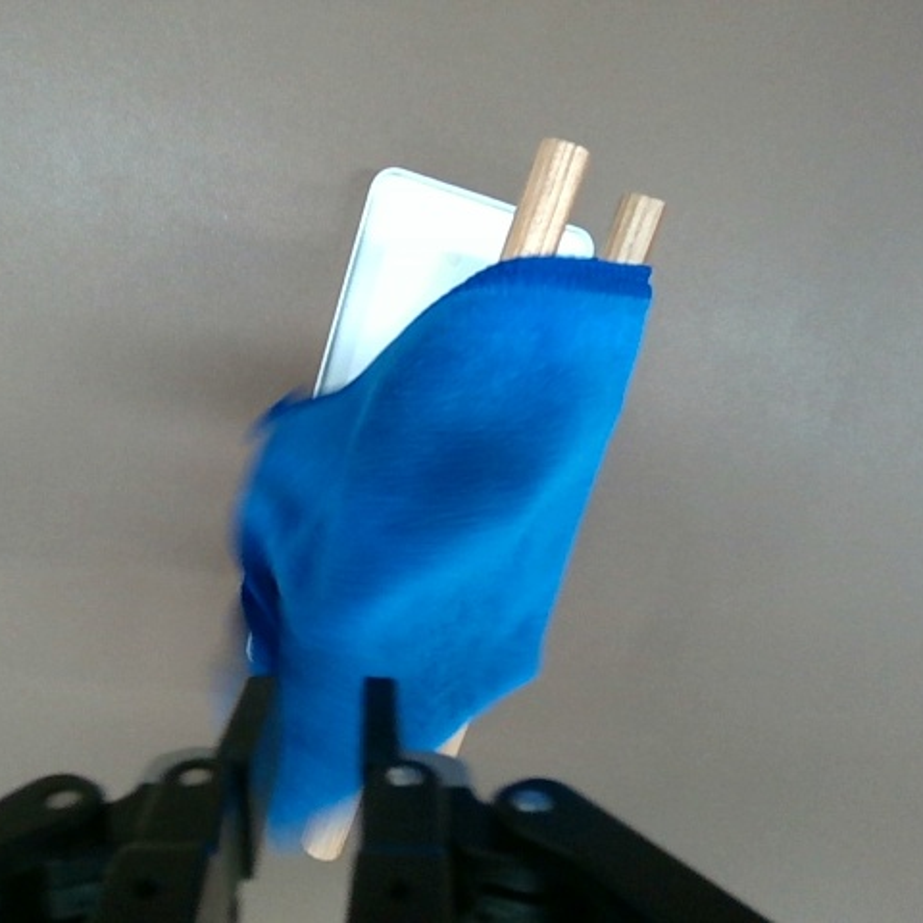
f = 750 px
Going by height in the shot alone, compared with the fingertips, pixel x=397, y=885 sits lower.
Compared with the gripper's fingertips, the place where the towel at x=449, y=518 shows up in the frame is higher.
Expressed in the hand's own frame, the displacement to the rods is 6.2 cm right, 13.6 cm up and 5.4 cm forward.
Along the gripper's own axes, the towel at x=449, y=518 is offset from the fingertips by 2.8 cm right, 5.2 cm up and 0.2 cm back.
